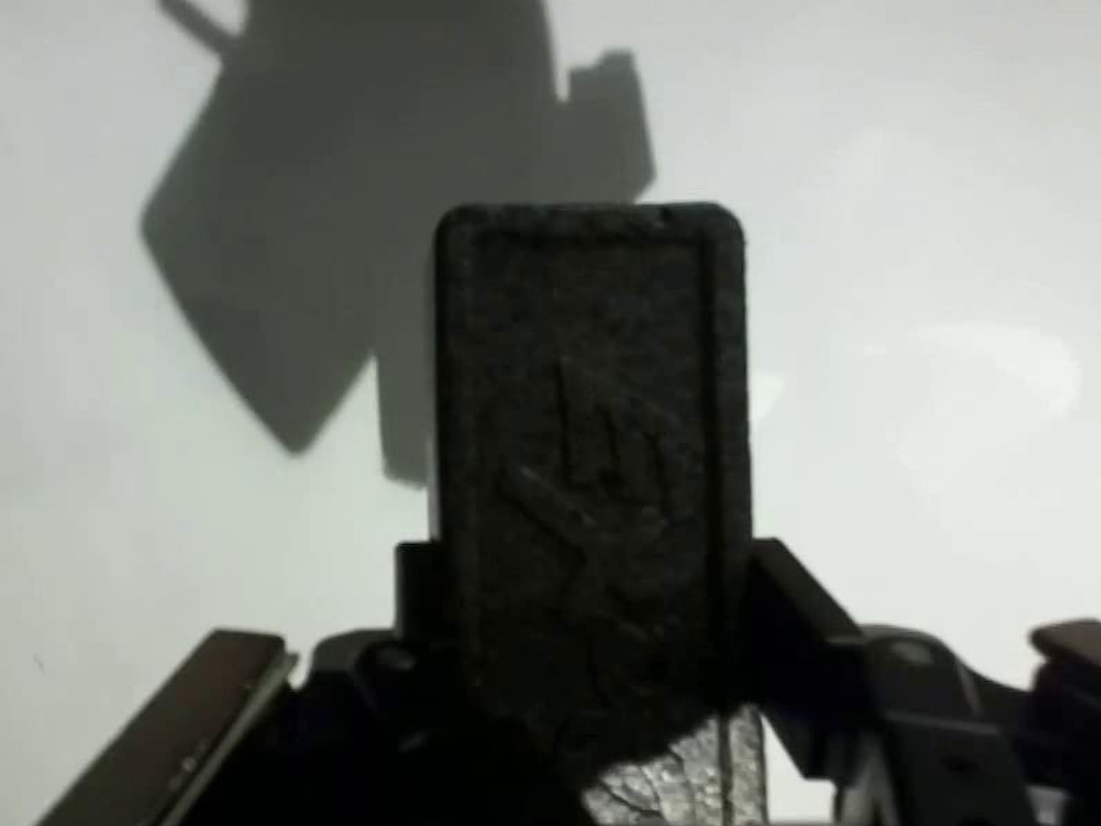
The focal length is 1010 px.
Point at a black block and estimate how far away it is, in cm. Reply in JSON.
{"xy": [595, 415], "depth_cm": 16.0}
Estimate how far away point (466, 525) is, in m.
0.15
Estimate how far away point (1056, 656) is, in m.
0.12
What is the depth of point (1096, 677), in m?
0.12
